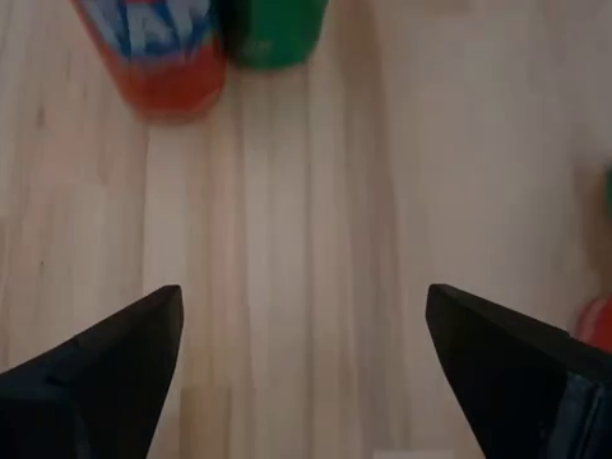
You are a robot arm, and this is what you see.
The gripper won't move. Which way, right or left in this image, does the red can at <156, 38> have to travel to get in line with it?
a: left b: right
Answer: b
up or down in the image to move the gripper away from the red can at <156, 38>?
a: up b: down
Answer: b
